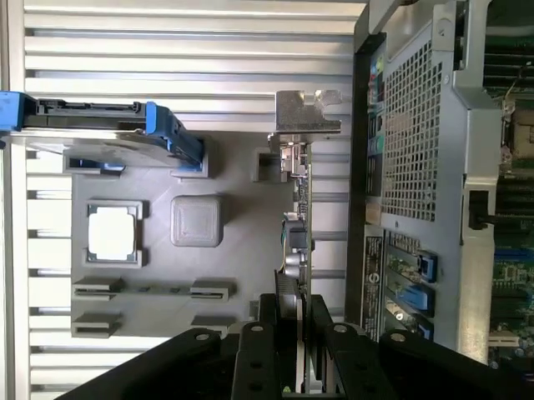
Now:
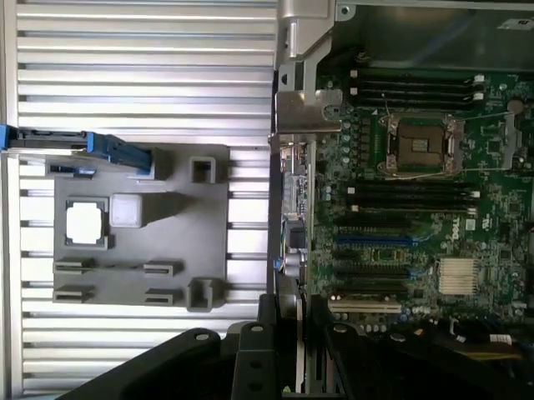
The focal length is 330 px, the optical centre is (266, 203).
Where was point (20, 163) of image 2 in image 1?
[27, 156]
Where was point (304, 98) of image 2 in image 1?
moved
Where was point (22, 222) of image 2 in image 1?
[29, 231]
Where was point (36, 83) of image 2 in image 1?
[47, 55]
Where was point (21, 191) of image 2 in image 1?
[28, 192]
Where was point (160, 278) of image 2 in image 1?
[210, 304]
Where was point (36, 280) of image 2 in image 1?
[47, 305]
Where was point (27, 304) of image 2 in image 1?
[35, 336]
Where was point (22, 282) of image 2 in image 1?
[30, 309]
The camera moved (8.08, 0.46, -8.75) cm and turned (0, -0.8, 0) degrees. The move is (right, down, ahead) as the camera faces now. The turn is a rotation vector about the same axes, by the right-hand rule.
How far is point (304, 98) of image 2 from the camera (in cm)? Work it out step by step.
In image 1: it moved, so can't triangulate
Estimated depth ≈ 12.8 cm
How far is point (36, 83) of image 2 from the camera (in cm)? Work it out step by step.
In image 1: (47, 55)
Lens distortion: small
Without the rotation = (47, 55) rotated by (0, 0.8, 0) degrees = (54, 56)
Parallax in y = 56 − 83 = -27 px
Pixels from centre = 56 − 203 = -147 px
Depth = (focal length × move down − pixels from centre × move ahead) / parallax = (330 × 0.46 − (-147) × (-8.75)) / (-27) = (151.8 − 1286.25) / (-27) = -1134.45 / (-27) = 42.0 cm
